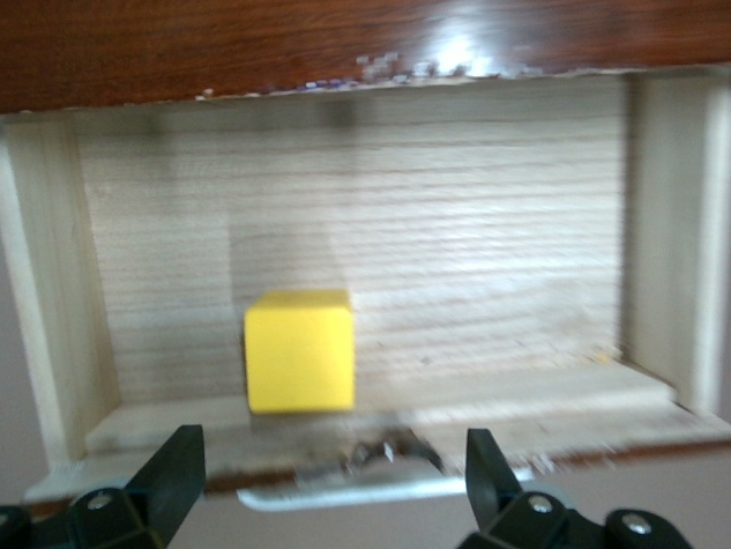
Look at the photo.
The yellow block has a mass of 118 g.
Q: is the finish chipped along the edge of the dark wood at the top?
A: Yes, the lower edge of the dark wood is visibly chipped.
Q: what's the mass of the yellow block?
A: The yellow block's mass is 118 g.
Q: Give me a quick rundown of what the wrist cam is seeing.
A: The camera looks into an open drawer with a pale wood interior, holding a single yellow block. A glossy reddish-brown wood edge with chipped finish runs across the top of the view. Two black gripper fingers reach in from the bottom.
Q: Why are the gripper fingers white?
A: They're not white, the gripper fingers are black.
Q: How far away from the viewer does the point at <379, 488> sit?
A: 221mm.
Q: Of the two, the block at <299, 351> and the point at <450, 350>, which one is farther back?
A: The point at <450, 350>.
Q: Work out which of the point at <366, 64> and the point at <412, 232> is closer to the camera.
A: The point at <366, 64>.
